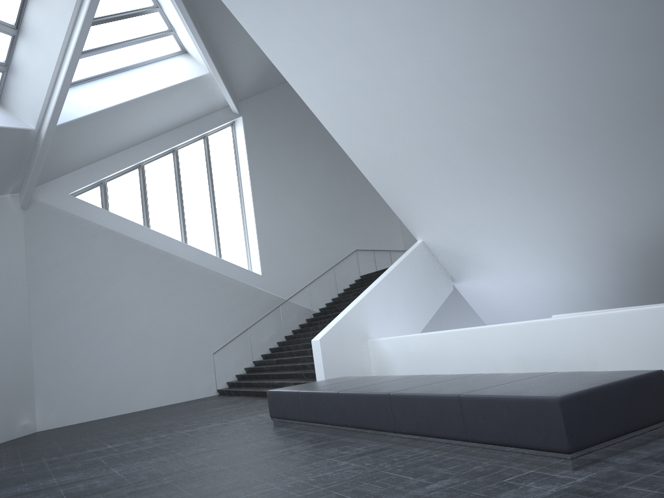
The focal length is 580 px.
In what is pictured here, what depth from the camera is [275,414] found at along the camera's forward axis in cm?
913

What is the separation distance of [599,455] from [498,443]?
0.82 m

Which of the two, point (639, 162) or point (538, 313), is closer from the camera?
point (639, 162)

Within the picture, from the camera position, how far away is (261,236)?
66.8 feet

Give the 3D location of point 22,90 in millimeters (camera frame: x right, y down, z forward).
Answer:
(-7000, -3585, 13001)

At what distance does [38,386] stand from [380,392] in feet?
36.1

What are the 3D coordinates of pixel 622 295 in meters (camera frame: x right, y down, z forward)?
(6.70, 1.07, 13.24)

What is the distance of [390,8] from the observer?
9511 mm

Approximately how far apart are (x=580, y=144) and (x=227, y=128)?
46.4ft

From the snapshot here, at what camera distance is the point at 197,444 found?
8471mm

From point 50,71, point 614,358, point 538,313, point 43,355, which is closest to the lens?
point 614,358

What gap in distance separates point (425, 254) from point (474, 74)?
7.99 meters

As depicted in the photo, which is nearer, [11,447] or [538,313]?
[11,447]

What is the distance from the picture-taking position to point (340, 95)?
1273 centimetres

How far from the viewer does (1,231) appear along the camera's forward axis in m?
13.7

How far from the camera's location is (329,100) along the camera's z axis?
13.2 metres

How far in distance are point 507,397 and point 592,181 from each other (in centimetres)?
674

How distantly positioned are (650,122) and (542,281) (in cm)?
708

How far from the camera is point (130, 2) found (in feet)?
47.8

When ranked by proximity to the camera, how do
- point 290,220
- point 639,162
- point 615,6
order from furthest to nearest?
1. point 290,220
2. point 639,162
3. point 615,6

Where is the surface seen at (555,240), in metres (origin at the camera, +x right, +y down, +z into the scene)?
(4.98, -0.20, 12.83)

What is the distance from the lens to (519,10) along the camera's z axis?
8.08 metres

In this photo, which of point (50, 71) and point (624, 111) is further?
point (50, 71)
